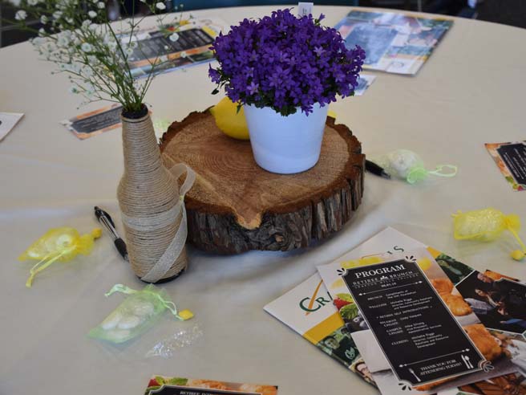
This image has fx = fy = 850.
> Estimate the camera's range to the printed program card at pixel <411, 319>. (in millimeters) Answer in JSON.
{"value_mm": 943}
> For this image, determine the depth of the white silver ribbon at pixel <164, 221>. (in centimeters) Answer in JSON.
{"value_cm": 95.5}
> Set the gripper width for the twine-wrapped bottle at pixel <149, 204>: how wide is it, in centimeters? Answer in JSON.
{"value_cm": 6.9}
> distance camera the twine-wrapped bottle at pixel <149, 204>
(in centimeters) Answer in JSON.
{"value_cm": 93.8}
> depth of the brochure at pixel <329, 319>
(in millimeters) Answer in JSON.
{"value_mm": 948}
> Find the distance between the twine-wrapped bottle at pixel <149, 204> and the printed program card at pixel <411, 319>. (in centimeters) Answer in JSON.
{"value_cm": 31.8}
